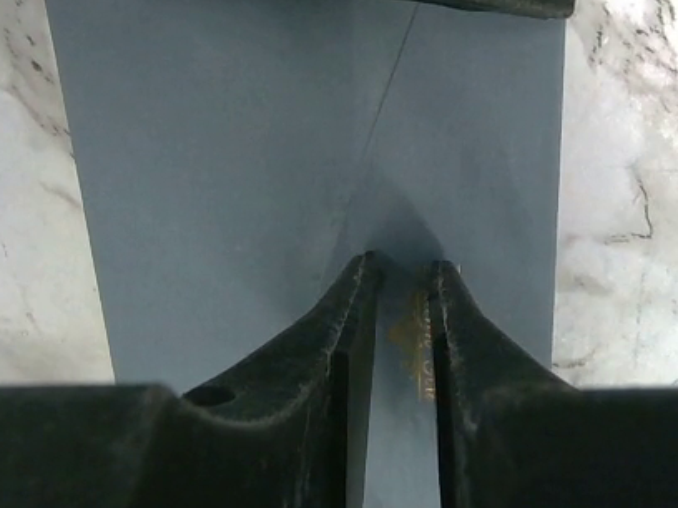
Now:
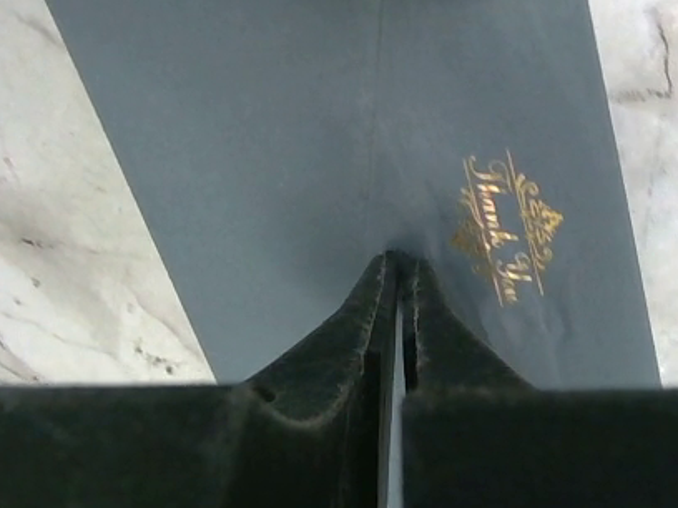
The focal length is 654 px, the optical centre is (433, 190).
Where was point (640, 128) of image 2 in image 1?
[626, 265]
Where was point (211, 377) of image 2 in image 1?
hidden
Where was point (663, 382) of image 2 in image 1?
hidden
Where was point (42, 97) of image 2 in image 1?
[65, 257]
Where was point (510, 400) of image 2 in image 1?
on the gripper
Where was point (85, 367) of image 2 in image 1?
hidden
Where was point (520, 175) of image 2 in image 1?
moved
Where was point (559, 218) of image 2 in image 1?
moved
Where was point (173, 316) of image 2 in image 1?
hidden
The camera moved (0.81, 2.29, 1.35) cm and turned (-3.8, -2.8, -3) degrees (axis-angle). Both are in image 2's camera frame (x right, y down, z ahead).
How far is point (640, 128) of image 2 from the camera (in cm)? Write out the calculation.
Match in image 1: (626, 265)
Lens distortion: small
With the camera's turn undone = (626, 265) rotated by (3.8, 2.8, 3) degrees = (657, 233)
Shift in y = 233 − 128 = 105 px
Pixels from centre = 233 − 190 = 43 px
Depth = (focal length × move down − pixels from centre × move ahead) / shift = (654 × 2.29 − 43 × 1.35) / 105 = (1497.66 − 58.05) / 105 = 1439.61 / 105 = 13.7 cm
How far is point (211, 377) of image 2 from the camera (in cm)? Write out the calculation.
Match in image 1: hidden, so can't triangulate
Depth by eye ≈ 17.3 cm
